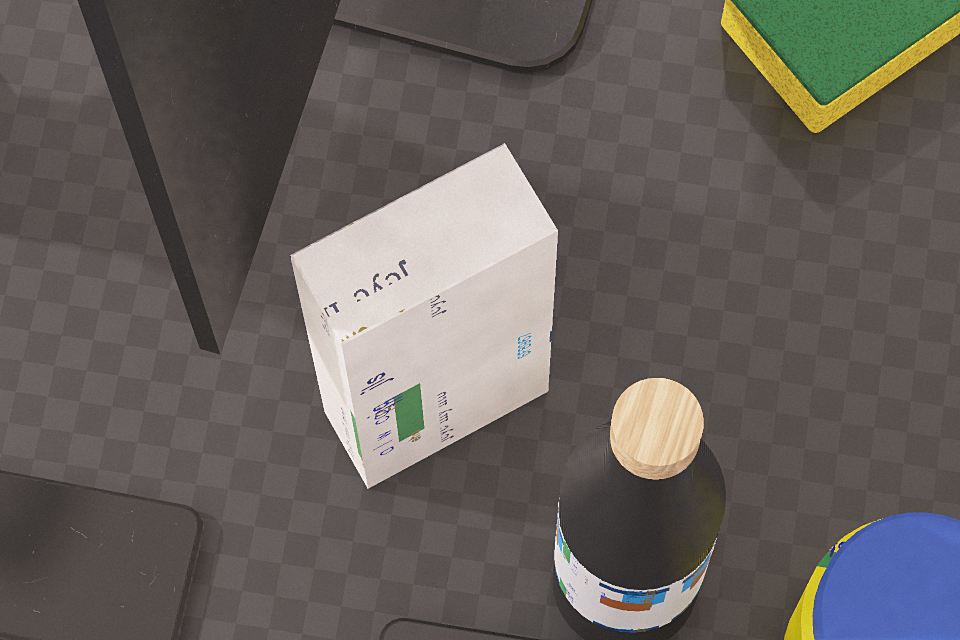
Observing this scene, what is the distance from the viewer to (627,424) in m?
0.853

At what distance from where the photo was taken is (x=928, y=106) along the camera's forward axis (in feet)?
3.738

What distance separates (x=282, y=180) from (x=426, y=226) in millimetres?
226

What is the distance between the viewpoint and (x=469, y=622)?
106.7 centimetres

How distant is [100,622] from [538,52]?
0.309 metres

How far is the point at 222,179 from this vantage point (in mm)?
884

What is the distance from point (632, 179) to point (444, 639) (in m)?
0.219

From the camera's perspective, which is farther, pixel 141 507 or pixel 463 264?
pixel 141 507

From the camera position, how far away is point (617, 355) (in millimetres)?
1104

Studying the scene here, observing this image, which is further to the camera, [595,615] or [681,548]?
[595,615]

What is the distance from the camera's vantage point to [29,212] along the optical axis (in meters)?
1.126

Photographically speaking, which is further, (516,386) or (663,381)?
(516,386)

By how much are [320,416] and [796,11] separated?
10.47 inches

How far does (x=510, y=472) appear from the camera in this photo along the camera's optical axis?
1088mm

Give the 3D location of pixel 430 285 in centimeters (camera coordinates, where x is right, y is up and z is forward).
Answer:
(-1.7, 1.2, 90.9)

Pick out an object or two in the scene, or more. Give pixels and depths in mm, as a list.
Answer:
- box (431, 313): 924 mm

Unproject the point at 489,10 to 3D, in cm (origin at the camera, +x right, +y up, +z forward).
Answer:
(0.4, 13.6, 114.4)

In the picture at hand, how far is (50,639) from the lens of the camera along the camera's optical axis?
3.471 ft
